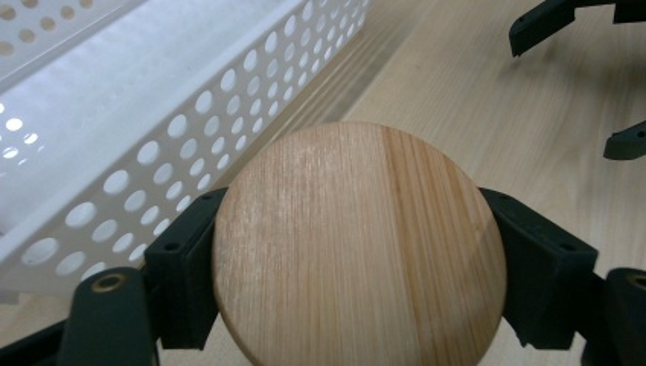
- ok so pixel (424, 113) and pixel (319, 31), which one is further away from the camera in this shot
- Pixel (424, 113)
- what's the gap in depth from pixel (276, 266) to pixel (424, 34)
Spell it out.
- Nineteen centimetres
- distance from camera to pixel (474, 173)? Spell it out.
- Nineteen centimetres
